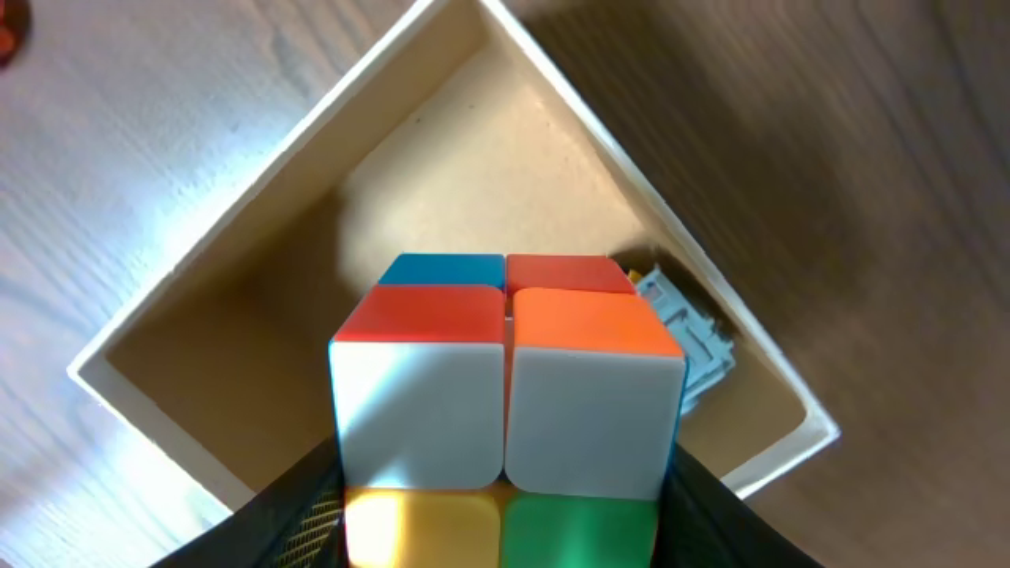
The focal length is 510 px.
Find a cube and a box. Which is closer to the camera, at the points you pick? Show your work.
Cube: at (597, 357), depth ≈ 7.5 cm
Box: at (450, 156), depth ≈ 24.9 cm
Comparison: 7.5 < 24.9
Closer to the camera: cube
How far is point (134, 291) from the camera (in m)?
0.279
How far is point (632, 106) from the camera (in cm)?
23.9
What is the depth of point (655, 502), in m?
0.082
